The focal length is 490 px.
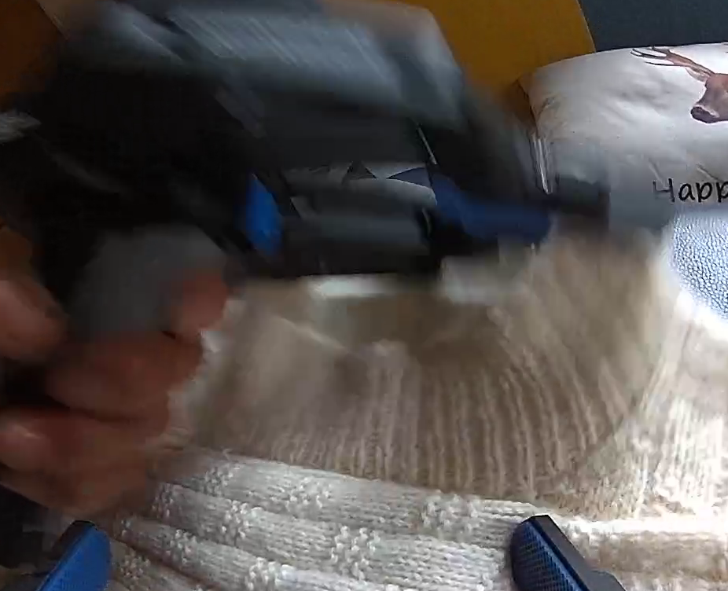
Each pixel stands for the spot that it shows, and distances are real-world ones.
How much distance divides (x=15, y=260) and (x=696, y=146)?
134.1 centimetres

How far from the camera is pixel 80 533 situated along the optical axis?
0.282ft

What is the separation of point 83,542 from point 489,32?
2.511 feet

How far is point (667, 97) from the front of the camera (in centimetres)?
43.0

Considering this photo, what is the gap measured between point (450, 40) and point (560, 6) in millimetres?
180

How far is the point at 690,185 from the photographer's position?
0.395 m

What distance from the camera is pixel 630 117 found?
449mm

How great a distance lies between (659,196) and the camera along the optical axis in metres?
0.414

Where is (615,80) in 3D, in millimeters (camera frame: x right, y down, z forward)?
(301, -265, 489)

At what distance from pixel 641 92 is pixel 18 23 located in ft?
4.887

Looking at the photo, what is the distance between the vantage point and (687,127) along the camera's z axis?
403mm

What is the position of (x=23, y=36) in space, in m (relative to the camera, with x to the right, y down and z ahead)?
(-0.919, -0.805, 1.011)

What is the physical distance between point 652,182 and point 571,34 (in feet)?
1.039

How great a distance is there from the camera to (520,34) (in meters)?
0.625

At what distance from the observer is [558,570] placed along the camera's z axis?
0.268ft

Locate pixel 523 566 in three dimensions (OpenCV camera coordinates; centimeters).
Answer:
(3.8, 5.9, 9.5)

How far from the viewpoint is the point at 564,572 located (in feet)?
0.264
